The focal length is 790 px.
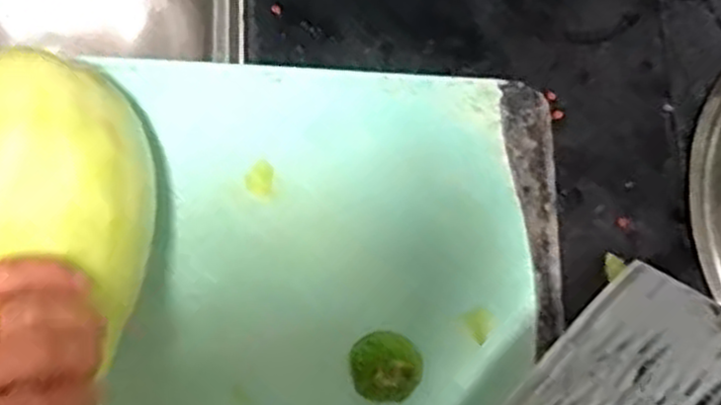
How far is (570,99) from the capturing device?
0.559 metres

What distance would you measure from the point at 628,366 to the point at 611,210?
171mm

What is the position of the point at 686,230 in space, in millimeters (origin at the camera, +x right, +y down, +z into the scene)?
(210, 19, 542)

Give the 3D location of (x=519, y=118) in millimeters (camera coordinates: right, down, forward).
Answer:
(104, -56, 538)

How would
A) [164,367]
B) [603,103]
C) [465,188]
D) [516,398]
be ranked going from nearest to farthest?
[516,398] → [164,367] → [465,188] → [603,103]

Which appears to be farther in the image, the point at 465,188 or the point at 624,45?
the point at 624,45

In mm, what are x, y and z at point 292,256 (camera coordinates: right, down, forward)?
(-43, 34, 489)

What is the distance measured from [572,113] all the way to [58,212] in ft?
1.141

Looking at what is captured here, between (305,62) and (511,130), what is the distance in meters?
0.144

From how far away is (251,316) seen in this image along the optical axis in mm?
480

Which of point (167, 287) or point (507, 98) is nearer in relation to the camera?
point (167, 287)

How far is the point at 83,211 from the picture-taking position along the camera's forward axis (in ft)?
1.265

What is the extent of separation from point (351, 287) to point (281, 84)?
143mm

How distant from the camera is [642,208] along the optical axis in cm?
54.4

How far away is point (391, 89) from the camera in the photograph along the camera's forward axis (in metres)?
0.525

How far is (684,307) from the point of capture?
0.394 meters

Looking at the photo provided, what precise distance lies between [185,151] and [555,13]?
0.905ft

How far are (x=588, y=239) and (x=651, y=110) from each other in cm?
10.5

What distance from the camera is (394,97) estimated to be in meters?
0.523

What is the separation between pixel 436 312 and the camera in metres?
0.491

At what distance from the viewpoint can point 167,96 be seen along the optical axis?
0.508m

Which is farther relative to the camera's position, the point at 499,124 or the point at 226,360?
the point at 499,124

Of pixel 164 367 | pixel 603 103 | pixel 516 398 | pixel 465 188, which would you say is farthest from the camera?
pixel 603 103
